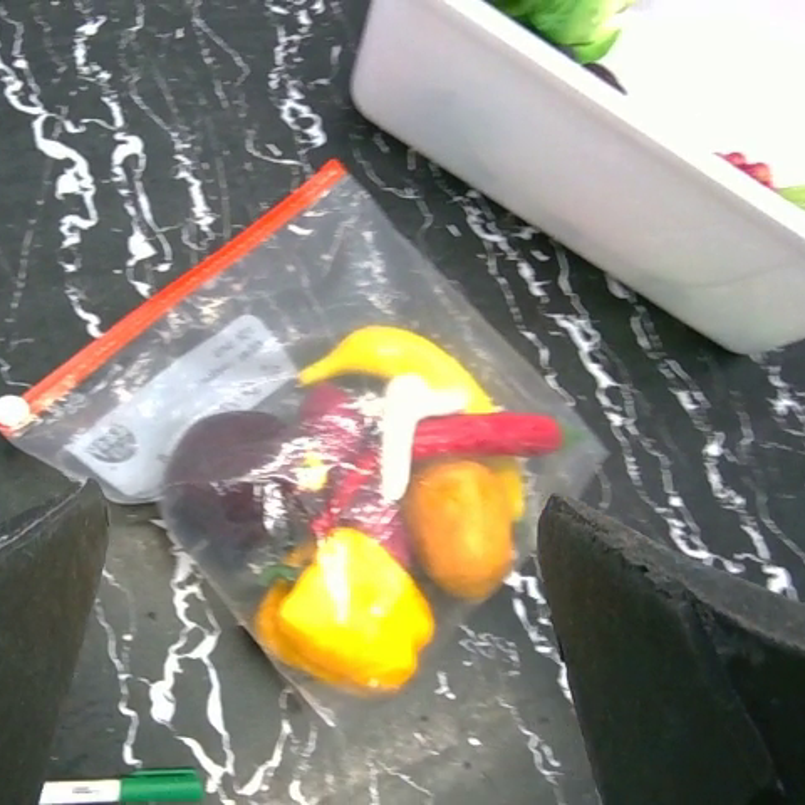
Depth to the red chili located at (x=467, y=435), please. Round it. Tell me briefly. It's roughly 40 cm from the lens.
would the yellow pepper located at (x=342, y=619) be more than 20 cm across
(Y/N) N.
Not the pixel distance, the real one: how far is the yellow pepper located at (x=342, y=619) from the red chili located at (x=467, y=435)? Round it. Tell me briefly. Approximately 12 cm.
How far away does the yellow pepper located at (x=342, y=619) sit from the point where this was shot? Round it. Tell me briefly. Roughly 35 cm from the viewpoint.
